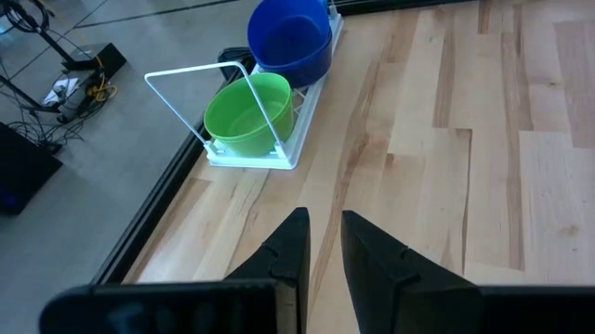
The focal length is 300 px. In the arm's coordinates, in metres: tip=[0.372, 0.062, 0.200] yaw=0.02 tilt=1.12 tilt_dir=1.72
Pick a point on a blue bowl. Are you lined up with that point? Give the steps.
Blue bowl: at (290, 42)
Where the gripper would land, going straight down: below the image
Error right in the image ~ -0.058 m
Error up in the image ~ 0.428 m
Image right, in the arm's axes = (cos(yaw), sin(yaw)) = (cos(0.02), sin(0.02)) = (1.000, 0.020)
Image up, in the arm's axes = (-sin(yaw), cos(yaw)) = (-0.020, 1.000)
Move = error right * image right + error up * image up = -0.058 * (1.000, 0.020) + 0.428 * (-0.020, 1.000) = (-0.067, 0.427) m
New position = tip + move = (0.372, 0.062) + (-0.067, 0.427) = (0.305, 0.489) m
Length of the move = sqrt((-0.067)**2 + 0.427**2) = 0.432 m
Lined up (within 0.02 m)? 0.432 >= 0.02, so no
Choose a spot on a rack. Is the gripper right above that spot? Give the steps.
Rack: at (285, 160)
Where the gripper would land, going straight down: below the image
Error right in the image ~ -0.075 m
Error up in the image ~ 0.207 m
Image right, in the arm's axes = (cos(yaw), sin(yaw)) = (cos(0.02), sin(0.02)) = (1.000, 0.020)
Image up, in the arm's axes = (-sin(yaw), cos(yaw)) = (-0.020, 1.000)
Move = error right * image right + error up * image up = -0.075 * (1.000, 0.020) + 0.207 * (-0.020, 1.000) = (-0.079, 0.205) m
New position = tip + move = (0.372, 0.062) + (-0.079, 0.205) = (0.293, 0.267) m
Length of the move = sqrt((-0.079)**2 + 0.205**2) = 0.220 m
Lined up (within 0.02 m)? 0.220 >= 0.02, so no
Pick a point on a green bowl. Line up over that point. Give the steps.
Green bowl: at (247, 117)
Where the gripper would land, going straight down: below the image
Error right in the image ~ -0.134 m
Error up in the image ~ 0.303 m
Image right, in the arm's axes = (cos(yaw), sin(yaw)) = (cos(0.02), sin(0.02)) = (1.000, 0.020)
Image up, in the arm's axes = (-sin(yaw), cos(yaw)) = (-0.020, 1.000)
Move = error right * image right + error up * image up = -0.134 * (1.000, 0.020) + 0.303 * (-0.020, 1.000) = (-0.140, 0.300) m
New position = tip + move = (0.372, 0.062) + (-0.140, 0.300) = (0.232, 0.362) m
Length of the move = sqrt((-0.140)**2 + 0.300**2) = 0.331 m
Already lined up (within 0.02 m)? 0.331 >= 0.02, so no
